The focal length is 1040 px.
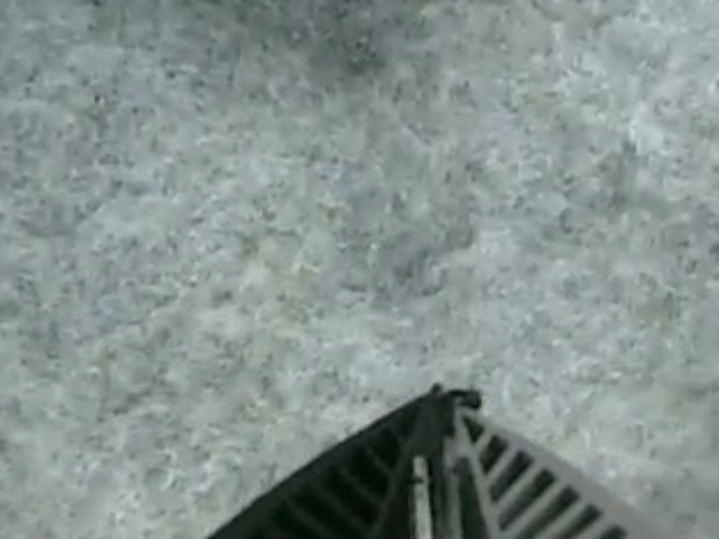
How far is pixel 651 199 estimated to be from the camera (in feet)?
0.56

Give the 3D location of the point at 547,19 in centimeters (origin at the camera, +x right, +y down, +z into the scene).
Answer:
(3.1, -4.1, 16.8)

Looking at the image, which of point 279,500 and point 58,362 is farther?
point 58,362

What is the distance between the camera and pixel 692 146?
0.17m

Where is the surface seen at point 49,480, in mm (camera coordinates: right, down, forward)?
(-50, 35, 177)

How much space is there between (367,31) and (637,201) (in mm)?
53

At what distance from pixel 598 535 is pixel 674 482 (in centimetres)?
7.9

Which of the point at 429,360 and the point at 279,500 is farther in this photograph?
the point at 429,360

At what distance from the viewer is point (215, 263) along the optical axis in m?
0.17

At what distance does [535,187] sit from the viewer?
0.17 m

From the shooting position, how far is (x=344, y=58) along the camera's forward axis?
0.17 meters

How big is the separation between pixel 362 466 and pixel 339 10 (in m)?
0.08

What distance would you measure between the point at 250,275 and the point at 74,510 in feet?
0.16

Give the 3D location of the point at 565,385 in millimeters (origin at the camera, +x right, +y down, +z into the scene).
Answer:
(35, 20, 173)

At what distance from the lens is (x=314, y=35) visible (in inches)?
6.70

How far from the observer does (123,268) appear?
0.17 meters

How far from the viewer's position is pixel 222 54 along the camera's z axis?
17.1 cm

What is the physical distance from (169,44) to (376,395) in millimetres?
66

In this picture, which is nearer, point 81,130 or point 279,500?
point 279,500

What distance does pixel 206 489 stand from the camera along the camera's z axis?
17.7cm

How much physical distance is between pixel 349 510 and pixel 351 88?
8.0 cm
